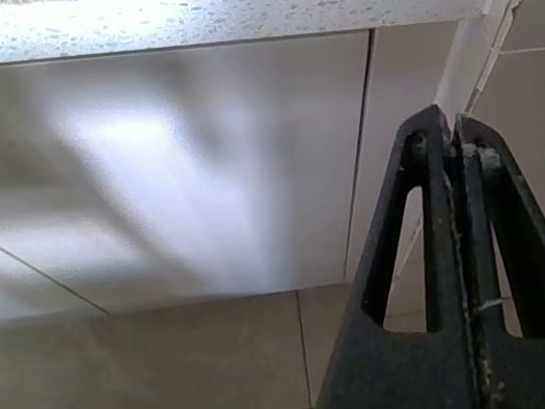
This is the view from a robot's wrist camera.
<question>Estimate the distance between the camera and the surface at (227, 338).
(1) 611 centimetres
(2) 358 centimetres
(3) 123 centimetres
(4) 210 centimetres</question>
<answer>(3)</answer>
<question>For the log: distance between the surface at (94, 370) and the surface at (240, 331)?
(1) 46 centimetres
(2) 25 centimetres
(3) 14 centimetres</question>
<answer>(2)</answer>
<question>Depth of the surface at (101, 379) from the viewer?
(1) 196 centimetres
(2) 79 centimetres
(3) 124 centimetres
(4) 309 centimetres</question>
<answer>(3)</answer>
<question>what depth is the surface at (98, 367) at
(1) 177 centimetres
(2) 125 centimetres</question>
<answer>(2)</answer>
